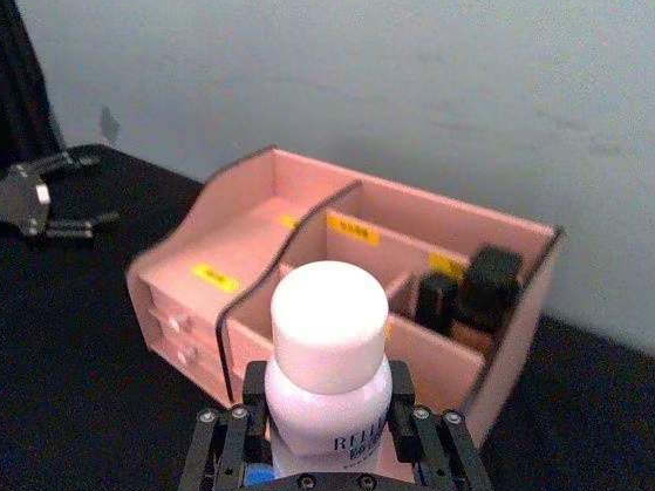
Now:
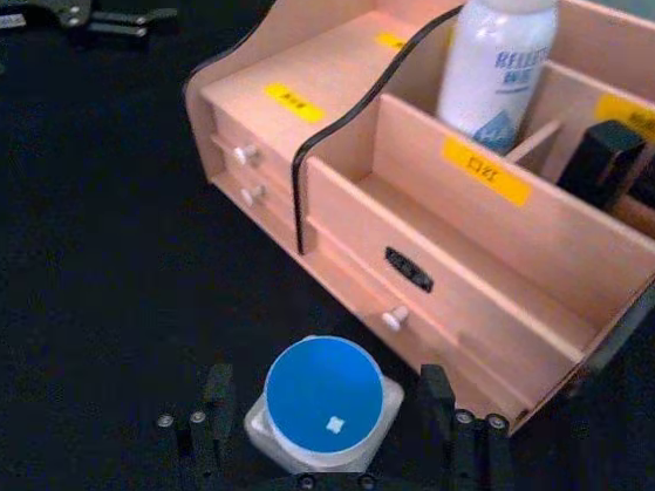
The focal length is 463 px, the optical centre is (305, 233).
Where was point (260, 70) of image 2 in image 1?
[188, 254]
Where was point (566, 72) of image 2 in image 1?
[403, 238]
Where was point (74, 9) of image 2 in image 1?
[32, 222]
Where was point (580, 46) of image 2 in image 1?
[417, 216]
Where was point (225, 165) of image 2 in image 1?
[162, 333]
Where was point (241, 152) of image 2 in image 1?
[175, 321]
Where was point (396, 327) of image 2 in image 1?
hidden
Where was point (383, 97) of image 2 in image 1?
[282, 266]
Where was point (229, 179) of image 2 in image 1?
[166, 345]
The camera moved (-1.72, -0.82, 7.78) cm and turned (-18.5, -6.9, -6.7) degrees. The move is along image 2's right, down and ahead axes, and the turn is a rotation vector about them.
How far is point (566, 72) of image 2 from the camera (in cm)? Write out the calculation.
In image 1: (403, 238)
Lens distortion: small
With the camera's turn undone = (403, 238) rotated by (18.5, 6.9, 6.7) degrees = (477, 97)
Disparity in x = 477 − 566 = -89 px
Pixels from centre = 477 − 305 = 172 px
Depth = (focal length × move right − pixels from centre × move ahead) / disparity = (463 × (-1.72) − 172 × 7.78) / (-89) = (-796.36 − 1338.16) / (-89) = -2134.52 / (-89) = 24.0 cm
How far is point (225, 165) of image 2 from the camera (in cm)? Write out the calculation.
In image 1: (162, 333)
Lens distortion: small
With the camera's turn undone = (162, 333) rotated by (18.5, 6.9, 6.7) degrees = (221, 168)
Disparity in x = 221 − 225 = -4 px, too small to triangulate
Depth by eye ≈ 36.2 cm
